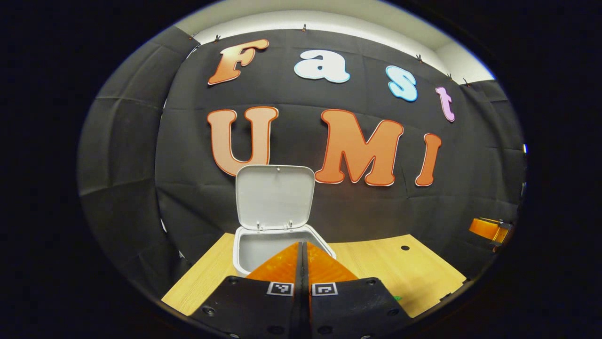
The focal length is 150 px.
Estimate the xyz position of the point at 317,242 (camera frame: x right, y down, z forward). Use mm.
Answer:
(43, 205, 367)

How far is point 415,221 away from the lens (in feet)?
2.200

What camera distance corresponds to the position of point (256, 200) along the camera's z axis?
380 millimetres

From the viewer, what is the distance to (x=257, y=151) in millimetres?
547

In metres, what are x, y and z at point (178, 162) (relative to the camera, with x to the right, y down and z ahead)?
(-0.562, -0.068, 0.526)

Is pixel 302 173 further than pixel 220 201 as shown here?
No

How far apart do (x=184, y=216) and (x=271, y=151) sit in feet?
2.000

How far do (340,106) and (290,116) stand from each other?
0.656 feet

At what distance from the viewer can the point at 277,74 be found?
481 mm

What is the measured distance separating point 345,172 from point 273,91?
18.28 inches

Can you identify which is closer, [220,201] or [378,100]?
[378,100]

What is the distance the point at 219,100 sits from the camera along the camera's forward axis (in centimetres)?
50.1

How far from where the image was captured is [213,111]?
20.13 inches

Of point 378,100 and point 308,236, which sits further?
point 378,100

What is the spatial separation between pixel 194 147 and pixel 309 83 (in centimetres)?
57.8

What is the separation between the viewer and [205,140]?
54.8 centimetres

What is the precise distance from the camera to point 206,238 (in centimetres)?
65.8
